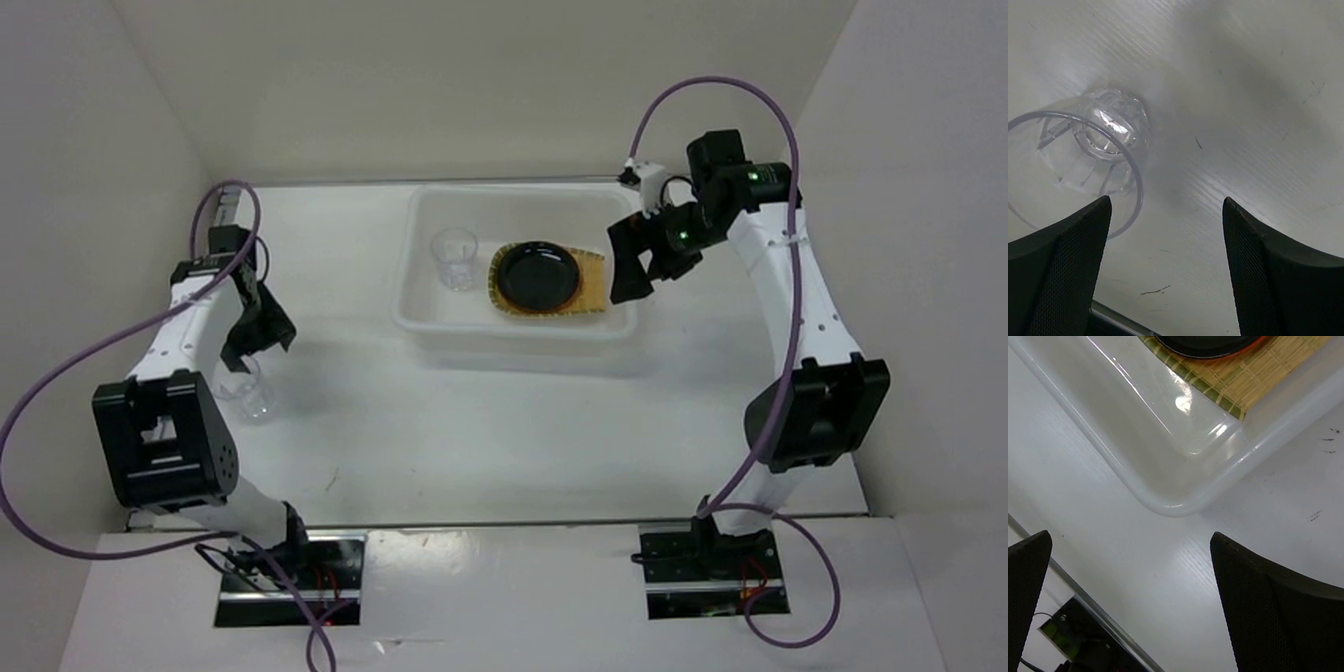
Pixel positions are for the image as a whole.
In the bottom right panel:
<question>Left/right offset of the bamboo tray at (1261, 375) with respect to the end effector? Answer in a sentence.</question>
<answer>Measured sideways from the fingers, the position of the bamboo tray at (1261, 375) is 125 mm right.</answer>
